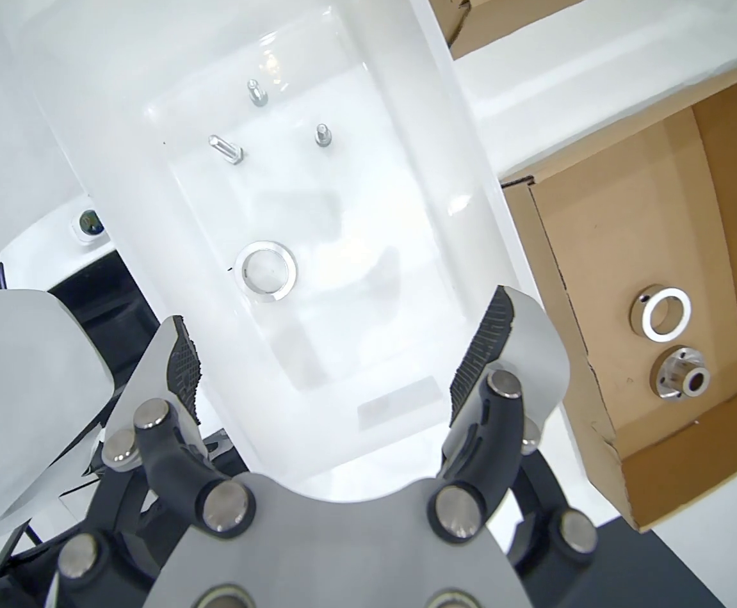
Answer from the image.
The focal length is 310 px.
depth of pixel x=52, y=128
Somewhere near 13.5 centimeters.
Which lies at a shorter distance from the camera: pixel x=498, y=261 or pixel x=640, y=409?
The nearer one is pixel x=498, y=261.
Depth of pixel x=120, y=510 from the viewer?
Maybe 6.6 centimeters.
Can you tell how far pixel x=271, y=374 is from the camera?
Estimated at 27.4 centimeters.
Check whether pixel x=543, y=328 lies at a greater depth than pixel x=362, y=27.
no
